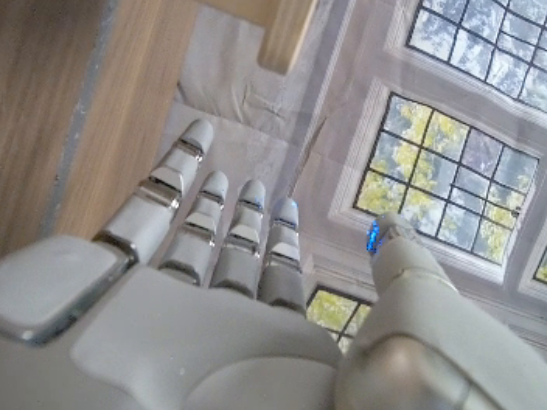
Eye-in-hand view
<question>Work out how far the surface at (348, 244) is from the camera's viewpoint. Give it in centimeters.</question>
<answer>50.3 cm</answer>
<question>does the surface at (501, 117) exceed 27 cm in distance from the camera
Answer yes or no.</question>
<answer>Yes</answer>
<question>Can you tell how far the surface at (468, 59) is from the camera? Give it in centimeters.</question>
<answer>52.4 cm</answer>
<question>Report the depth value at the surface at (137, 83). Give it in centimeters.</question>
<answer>31.1 cm</answer>
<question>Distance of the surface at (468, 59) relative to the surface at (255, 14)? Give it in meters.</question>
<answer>0.544 m</answer>
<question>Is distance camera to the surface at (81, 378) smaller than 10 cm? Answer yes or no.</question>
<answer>Yes</answer>
